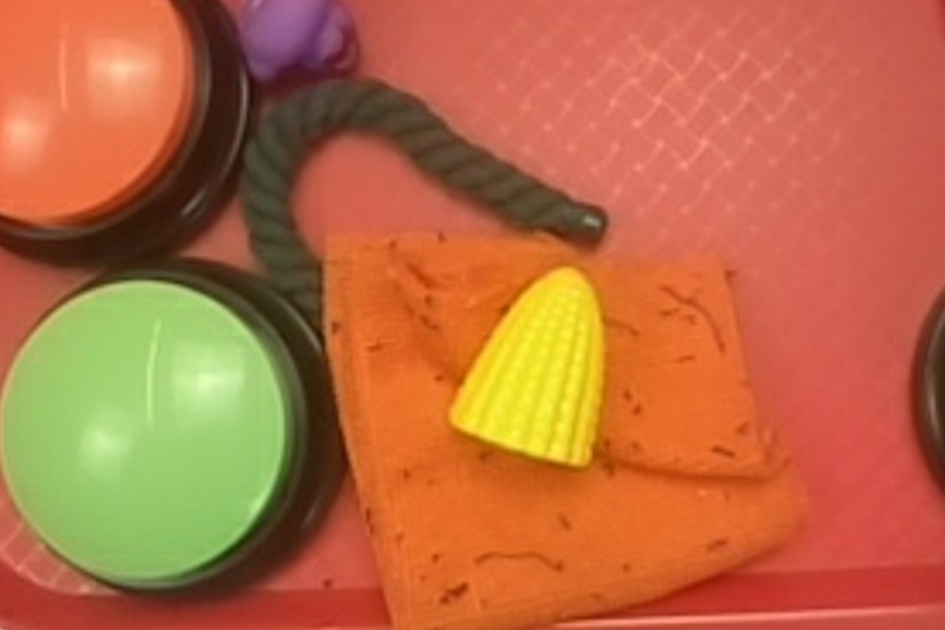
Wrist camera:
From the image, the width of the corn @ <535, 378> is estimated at 27 millimetres.
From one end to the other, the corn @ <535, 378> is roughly 44 millimetres.
